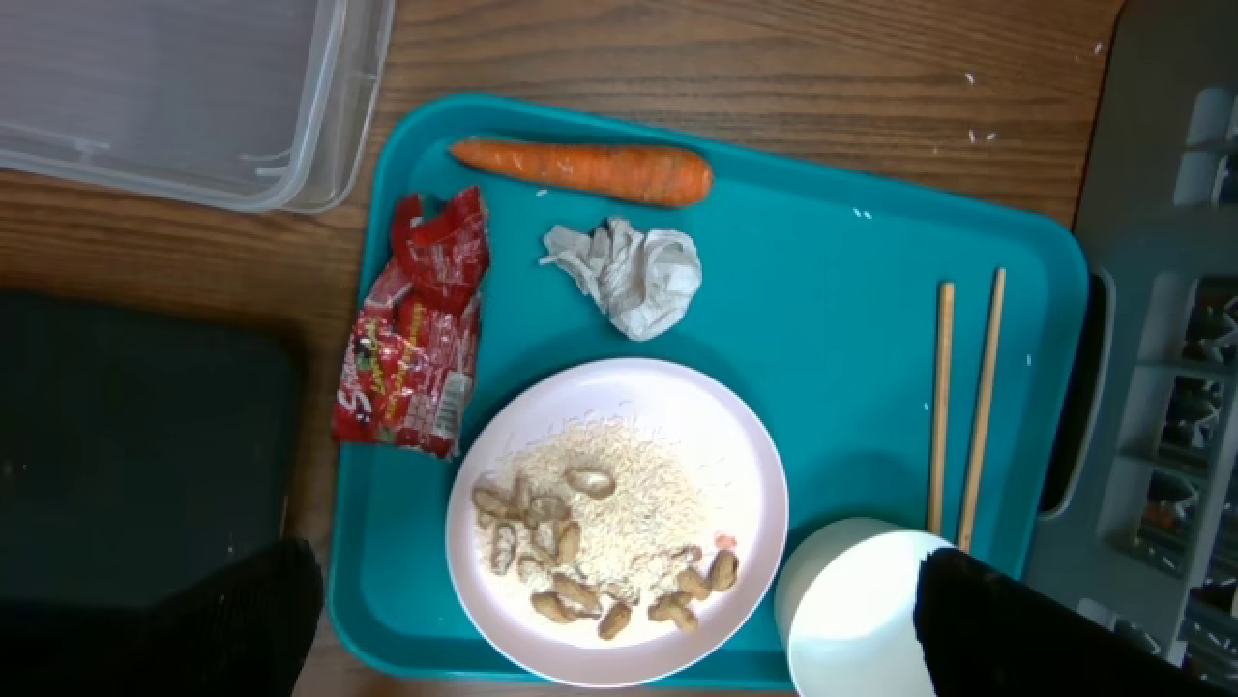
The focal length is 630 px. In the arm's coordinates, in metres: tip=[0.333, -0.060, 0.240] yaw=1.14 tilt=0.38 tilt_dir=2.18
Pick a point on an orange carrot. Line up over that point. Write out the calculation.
Orange carrot: at (579, 169)
Spot straight below the gripper: (526, 355)
Error right in the image ≈ 0.025 m
Error up in the image ≈ 0.094 m
Image right, in the arm's axes = (cos(yaw), sin(yaw)) = (cos(1.14), sin(1.14)) = (0.418, 0.909)
Image up, in the arm's axes = (-sin(yaw), cos(yaw)) = (-0.909, 0.418)
Move = error right × image right + error up × image up = 0.025 × (0.418, 0.909) + 0.094 × (-0.909, 0.418) = (-0.075, 0.062) m
Goal = tip + move = (0.333, -0.060) + (-0.075, 0.062) = (0.258, 0.002) m
Length of the move = √((-0.075)² + 0.062²) = 0.097 m
Lined up before the move (within 0.02 m)? 0.097 ≥ 0.02, so no
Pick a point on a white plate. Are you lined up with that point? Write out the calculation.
White plate: at (618, 521)
Spot straight below the gripper: (526, 355)
Error right in the image ≈ 0.047 m
Error up in the image ≈ -0.088 m
Image right, in the arm's axes = (cos(yaw), sin(yaw)) = (cos(1.14), sin(1.14)) = (0.418, 0.909)
Image up, in the arm's axes = (-sin(yaw), cos(yaw)) = (-0.909, 0.418)
Move = error right × image right + error up × image up = 0.047 × (0.418, 0.909) + (-0.088) × (-0.909, 0.418) = (0.100, 0.006) m
Goal = tip + move = (0.333, -0.060) + (0.100, 0.006) = (0.433, -0.054) m
Length of the move = √(0.100² + 0.006²) = 0.100 m
Lined up (within 0.02 m)? 0.100 ≥ 0.02, so no
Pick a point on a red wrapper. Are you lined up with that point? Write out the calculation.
Red wrapper: at (412, 349)
Spot straight below the gripper: (526, 355)
Error right in the image ≈ -0.055 m
Error up in the image ≈ 0.008 m
Image right, in the arm's axes = (cos(yaw), sin(yaw)) = (cos(1.14), sin(1.14)) = (0.418, 0.909)
Image up, in the arm's axes = (-sin(yaw), cos(yaw)) = (-0.909, 0.418)
Move = error right × image right + error up × image up = -0.055 × (0.418, 0.909) + 0.008 × (-0.909, 0.418) = (-0.030, -0.047) m
Goal = tip + move = (0.333, -0.060) + (-0.030, -0.047) = (0.303, -0.107) m
Length of the move = √((-0.030)² + (-0.047)²) = 0.056 m
Lined up (within 0.02 m)? 0.056 ≥ 0.02, so no
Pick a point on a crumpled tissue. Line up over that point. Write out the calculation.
Crumpled tissue: at (623, 275)
Spot straight below the gripper: (526, 355)
Error right in the image ≈ 0.045 m
Error up in the image ≈ 0.043 m
Image right, in the arm's axes = (cos(yaw), sin(yaw)) = (cos(1.14), sin(1.14)) = (0.418, 0.909)
Image up, in the arm's axes = (-sin(yaw), cos(yaw)) = (-0.909, 0.418)
Move = error right × image right + error up × image up = 0.045 × (0.418, 0.909) + 0.043 × (-0.909, 0.418) = (-0.020, 0.059) m
Goal = tip + move = (0.333, -0.060) + (-0.020, 0.059) = (0.313, -0.001) m
Length of the move = √((-0.020)² + 0.059²) = 0.062 m
Lined up before the move (within 0.02 m)? 0.062 ≥ 0.02, so no
